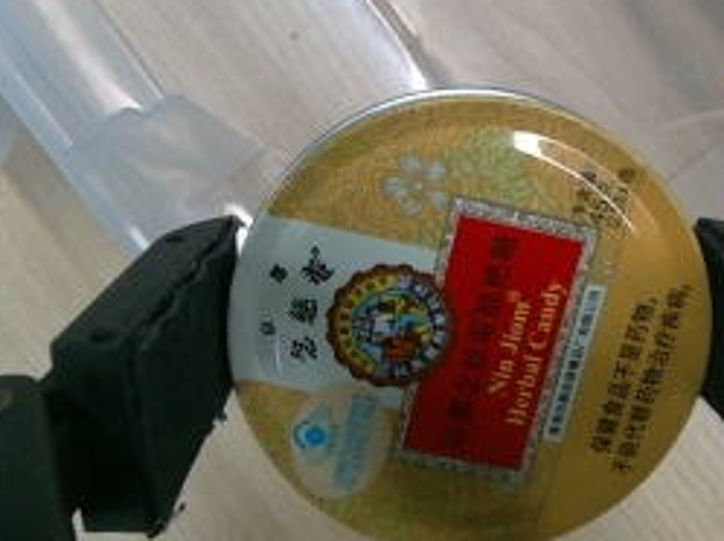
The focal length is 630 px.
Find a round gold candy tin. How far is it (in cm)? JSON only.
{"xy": [463, 318], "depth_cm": 8.5}
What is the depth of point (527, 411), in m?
0.087
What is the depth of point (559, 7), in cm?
21.5
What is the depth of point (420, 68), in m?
0.213
